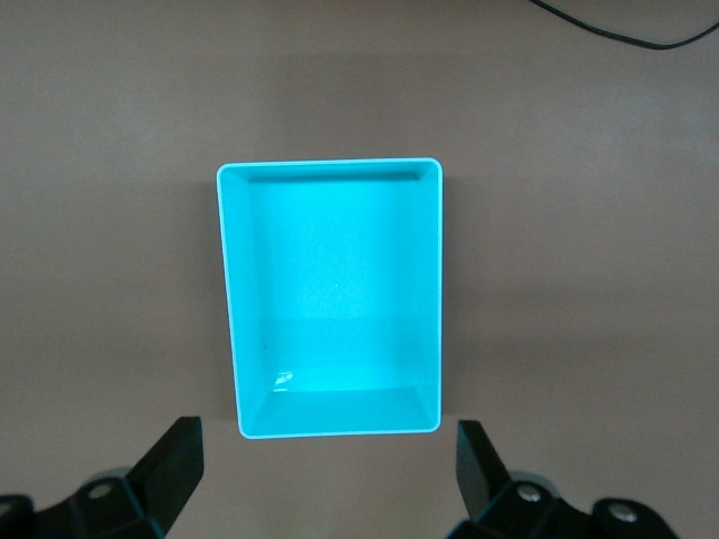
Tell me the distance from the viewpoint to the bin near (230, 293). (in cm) 48.7
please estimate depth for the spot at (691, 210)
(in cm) 57.8
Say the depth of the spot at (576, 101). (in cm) 55.2
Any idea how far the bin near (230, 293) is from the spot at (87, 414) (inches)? 13.0
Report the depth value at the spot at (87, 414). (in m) 0.615
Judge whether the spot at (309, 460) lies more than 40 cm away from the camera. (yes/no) yes
